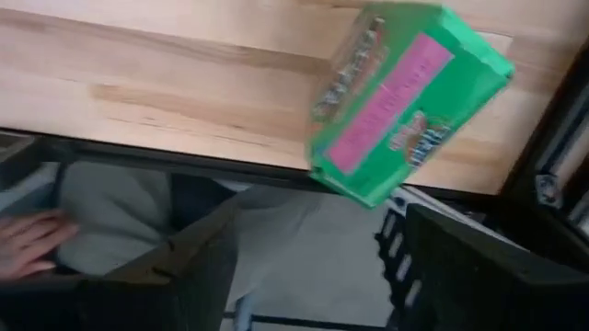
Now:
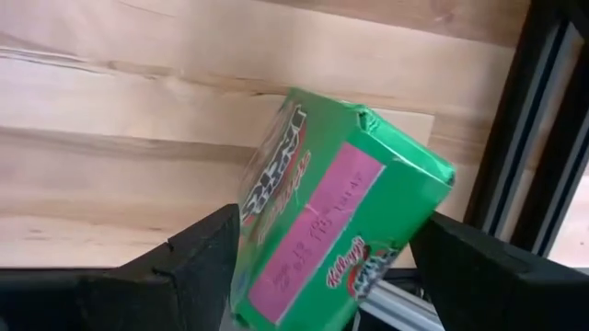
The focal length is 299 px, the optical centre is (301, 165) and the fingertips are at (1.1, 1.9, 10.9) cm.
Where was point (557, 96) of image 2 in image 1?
out of view
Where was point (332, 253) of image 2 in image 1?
[398, 122]
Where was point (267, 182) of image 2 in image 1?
[343, 79]
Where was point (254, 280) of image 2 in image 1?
[330, 144]
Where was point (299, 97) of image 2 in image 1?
[375, 8]
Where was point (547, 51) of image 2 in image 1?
out of view
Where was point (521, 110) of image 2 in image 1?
out of view
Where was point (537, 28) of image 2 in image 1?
out of view
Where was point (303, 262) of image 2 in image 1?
[373, 128]
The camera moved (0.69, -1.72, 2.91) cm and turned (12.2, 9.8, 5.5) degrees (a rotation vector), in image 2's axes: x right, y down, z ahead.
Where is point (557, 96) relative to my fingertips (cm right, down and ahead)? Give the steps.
Same point in image 1: out of view, so can't triangulate
Depth ≈ 21.4 cm
Right of the camera ≈ 18.5 cm
Down from the camera ≈ -5.0 cm
From the fingertips = (right, down, depth) - fingertips = (18.5, -5.0, 21.4) - (1.1, 1.9, 10.9) = (17.4, -6.9, 10.5) cm
Is that point where the fingertips would close? no
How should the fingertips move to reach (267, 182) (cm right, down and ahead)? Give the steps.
Same point in image 1: (343, 79)
Lens distortion: small
Without the rotation = (343, 79) rotated by (-12.2, -9.8, -5.5) degrees = (286, 144)
Shift in y = 144 - 182 = -38 px
Pixels from centre = 144 - 165 = -21 px
Depth = (focal length * move down - pixels from centre * move ahead) / shift = (299 * (-1.72) - (-21) * 2.91) / (-38) = (-514.28 - (-61.11)) / (-38) = -453.17 / (-38) = 11.9 cm
Right of the camera = (x - centre x) * depth / focal length = (267 - 301) * 11.9 / 299 = -1.4 cm
Down from the camera = (y - centre y) * depth / focal length = (182 - 165) * 11.9 / 299 = 0.7 cm
From the fingertips = (right, down, depth) - fingertips = (-1.4, 0.7, 11.9) - (1.1, 1.9, 10.9) = (-2.5, -1.2, 1.0) cm
Is that point where the fingertips would close? maybe
